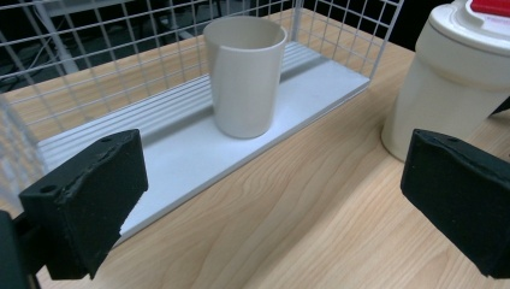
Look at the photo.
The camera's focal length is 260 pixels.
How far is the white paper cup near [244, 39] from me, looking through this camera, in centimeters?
~26.0 cm.
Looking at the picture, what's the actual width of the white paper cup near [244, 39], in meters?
~0.062 m.
